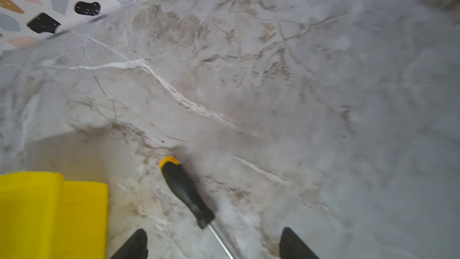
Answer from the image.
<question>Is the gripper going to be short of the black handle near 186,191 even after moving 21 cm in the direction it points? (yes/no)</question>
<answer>No</answer>
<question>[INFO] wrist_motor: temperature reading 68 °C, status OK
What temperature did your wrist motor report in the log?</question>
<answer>68 °C</answer>
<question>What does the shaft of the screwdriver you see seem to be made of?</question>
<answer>Metal</answer>
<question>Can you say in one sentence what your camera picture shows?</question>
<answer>It shows a screwdriver lying on a grey marbled surface beside a bright yellow object, with dark gripper tips at the bottom edge.</answer>
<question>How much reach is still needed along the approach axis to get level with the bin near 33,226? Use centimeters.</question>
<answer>10.8 cm</answer>
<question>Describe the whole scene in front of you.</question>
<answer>A screwdriver with a black and yellow handle lies on a grey, marble-patterned surface with pale veins. A bright yellow object that looks like a bin is at the lower left, and part of a patterned item shows in the top left corner. Two dark gripper tips are visible at the bottom edge.</answer>
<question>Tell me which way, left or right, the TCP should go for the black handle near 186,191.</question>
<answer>Left</answer>
